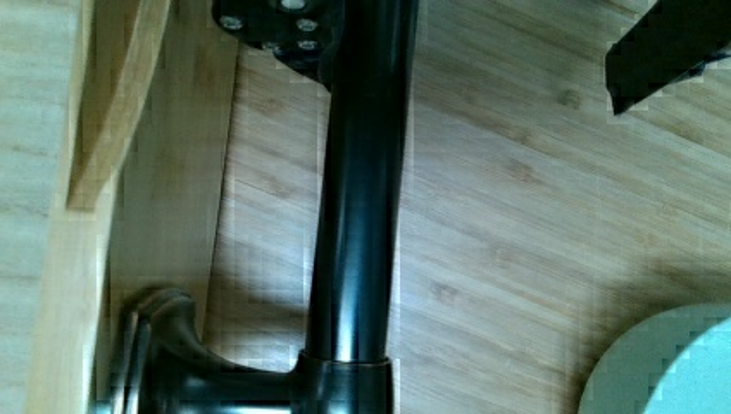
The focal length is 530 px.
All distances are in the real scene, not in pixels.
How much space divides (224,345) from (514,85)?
159 millimetres

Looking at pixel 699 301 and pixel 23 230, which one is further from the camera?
pixel 699 301

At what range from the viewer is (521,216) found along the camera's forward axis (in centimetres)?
22.2

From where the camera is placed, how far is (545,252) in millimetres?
221

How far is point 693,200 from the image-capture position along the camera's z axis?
0.229 metres

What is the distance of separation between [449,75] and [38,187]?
0.168 metres

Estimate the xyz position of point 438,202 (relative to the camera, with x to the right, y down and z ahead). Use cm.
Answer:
(2.7, 0.0, 21.9)

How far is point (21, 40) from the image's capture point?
208 mm

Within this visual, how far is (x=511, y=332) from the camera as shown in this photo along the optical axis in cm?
21.7

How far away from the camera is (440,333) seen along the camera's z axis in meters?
0.215

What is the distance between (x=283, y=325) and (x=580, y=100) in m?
0.155

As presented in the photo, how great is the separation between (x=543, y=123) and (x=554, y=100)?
0.011 metres

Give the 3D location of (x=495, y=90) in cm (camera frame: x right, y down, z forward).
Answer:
(5.2, -4.7, 22.6)

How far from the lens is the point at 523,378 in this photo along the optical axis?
216 millimetres

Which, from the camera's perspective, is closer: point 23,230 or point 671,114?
point 23,230

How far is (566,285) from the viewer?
0.724 ft

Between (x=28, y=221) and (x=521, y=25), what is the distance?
0.214 meters

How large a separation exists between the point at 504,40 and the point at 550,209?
7.5 centimetres

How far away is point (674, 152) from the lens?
230 mm

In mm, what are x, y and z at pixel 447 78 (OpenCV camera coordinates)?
(31, -52, 224)
